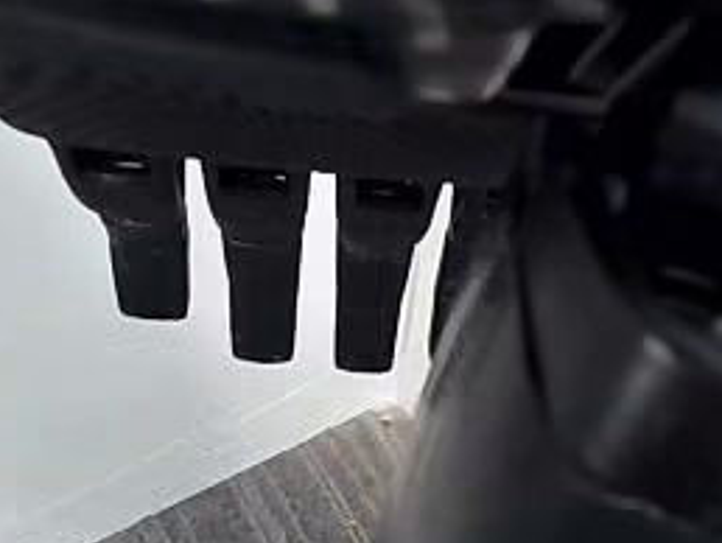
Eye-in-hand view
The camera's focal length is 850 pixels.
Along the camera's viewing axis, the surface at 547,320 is 0.052m out.
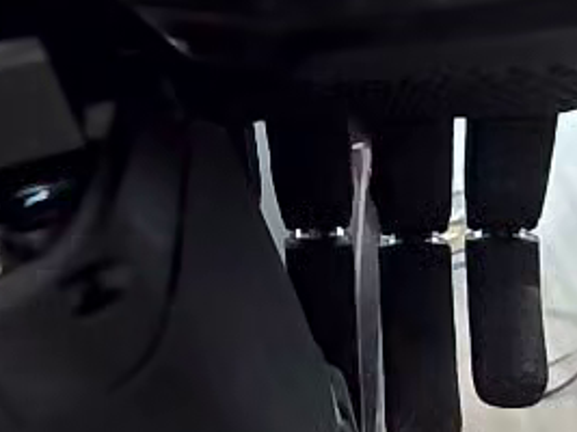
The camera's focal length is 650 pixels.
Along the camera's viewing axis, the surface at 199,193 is 0.063m out.
